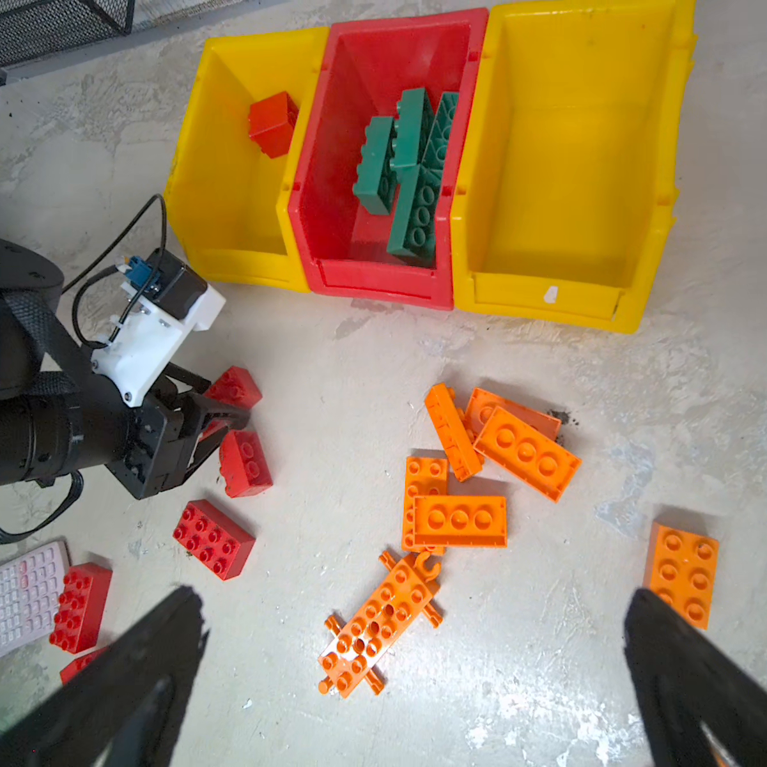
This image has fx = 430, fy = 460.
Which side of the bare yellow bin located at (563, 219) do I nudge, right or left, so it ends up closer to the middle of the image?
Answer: right
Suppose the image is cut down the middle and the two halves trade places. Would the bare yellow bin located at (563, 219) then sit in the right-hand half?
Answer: no
